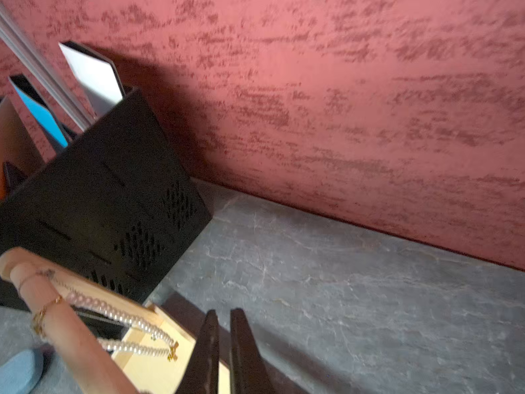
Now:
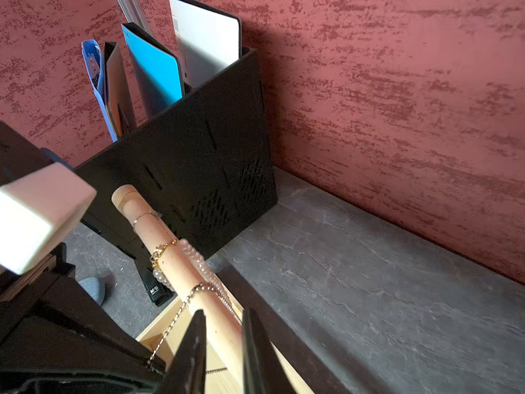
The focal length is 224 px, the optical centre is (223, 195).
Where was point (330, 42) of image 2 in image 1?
[210, 69]
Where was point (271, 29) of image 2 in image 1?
[161, 63]
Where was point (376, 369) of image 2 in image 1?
[314, 352]
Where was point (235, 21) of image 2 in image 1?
[108, 64]
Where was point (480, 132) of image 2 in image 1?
[338, 127]
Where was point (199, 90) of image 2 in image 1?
[82, 136]
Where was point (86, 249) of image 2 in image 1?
[19, 319]
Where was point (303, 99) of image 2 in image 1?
[208, 120]
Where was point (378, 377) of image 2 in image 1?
[316, 359]
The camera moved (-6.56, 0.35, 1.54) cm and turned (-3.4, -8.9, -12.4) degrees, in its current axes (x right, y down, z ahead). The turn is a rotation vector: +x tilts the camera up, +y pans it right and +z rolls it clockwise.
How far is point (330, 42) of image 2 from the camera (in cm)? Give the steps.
Same point in image 1: (210, 69)
Lens distortion: small, but non-square pixels can throw off triangulation
Depth ≈ 27.0 cm
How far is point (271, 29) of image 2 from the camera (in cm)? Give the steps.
Same point in image 1: (161, 63)
Lens distortion: small, but non-square pixels can throw off triangulation
Depth ≈ 31.5 cm
